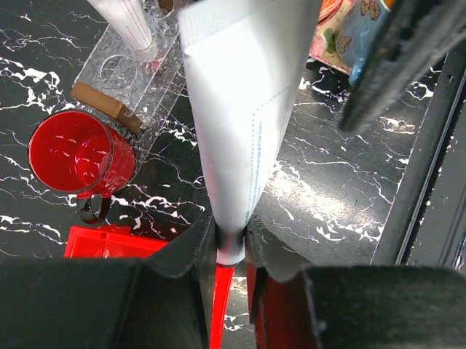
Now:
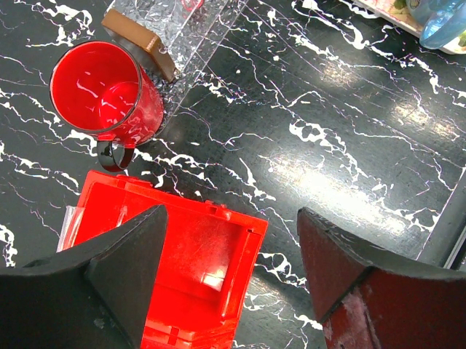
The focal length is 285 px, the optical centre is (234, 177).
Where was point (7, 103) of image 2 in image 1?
out of view
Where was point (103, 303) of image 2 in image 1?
on the gripper
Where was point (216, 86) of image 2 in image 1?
[180, 131]
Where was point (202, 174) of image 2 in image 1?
[175, 212]
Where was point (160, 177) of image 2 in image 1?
[137, 219]
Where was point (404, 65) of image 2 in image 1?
[341, 99]
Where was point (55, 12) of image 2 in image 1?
[23, 76]
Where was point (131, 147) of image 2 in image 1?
[108, 197]
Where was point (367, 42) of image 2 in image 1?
[308, 83]
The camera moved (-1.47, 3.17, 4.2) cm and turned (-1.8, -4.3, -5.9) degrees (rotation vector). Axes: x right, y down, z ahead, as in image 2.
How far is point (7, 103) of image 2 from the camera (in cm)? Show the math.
Same point in image 1: out of view, so can't triangulate
Estimated depth ≈ 35.6 cm
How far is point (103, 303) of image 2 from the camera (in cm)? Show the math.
Same point in image 1: it moves with the camera, so can't triangulate
Estimated depth ≈ 7.9 cm
